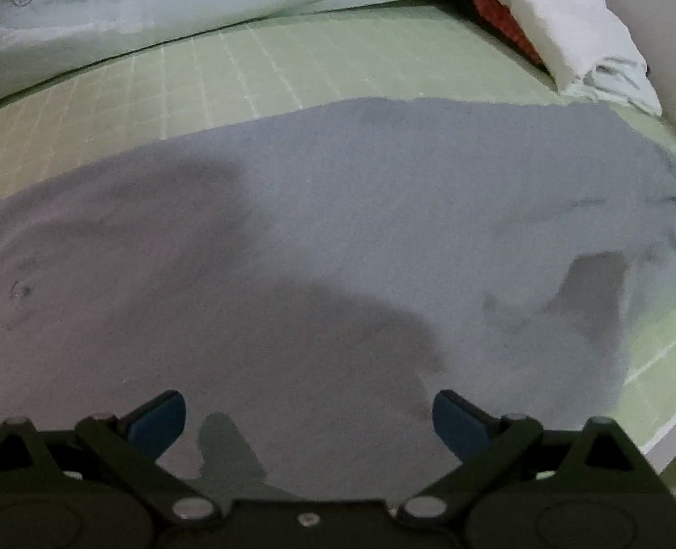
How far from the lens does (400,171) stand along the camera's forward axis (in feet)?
0.816

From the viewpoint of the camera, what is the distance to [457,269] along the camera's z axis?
208 millimetres

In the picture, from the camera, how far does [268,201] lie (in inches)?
9.09

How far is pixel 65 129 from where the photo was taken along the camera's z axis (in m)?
0.306

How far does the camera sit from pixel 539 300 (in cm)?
20.0

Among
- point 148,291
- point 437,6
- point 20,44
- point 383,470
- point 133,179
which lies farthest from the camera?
point 437,6

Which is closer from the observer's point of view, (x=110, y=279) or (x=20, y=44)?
(x=110, y=279)

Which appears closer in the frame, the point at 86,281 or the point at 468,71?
the point at 86,281

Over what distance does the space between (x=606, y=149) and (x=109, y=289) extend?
416mm

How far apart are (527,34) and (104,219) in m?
0.515

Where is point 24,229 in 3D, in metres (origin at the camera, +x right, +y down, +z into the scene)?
(-0.215, -0.034, 0.210)

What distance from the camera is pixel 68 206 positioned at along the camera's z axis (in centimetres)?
22.5

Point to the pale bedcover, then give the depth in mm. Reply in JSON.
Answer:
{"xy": [176, 7], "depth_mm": 380}

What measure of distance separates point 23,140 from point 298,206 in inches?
12.93

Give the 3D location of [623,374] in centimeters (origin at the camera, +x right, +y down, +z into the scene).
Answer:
(16.5, 5.5, 17.9)

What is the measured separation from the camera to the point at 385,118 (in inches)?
10.94

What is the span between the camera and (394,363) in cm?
17.6

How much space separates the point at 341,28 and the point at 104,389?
1.584 ft
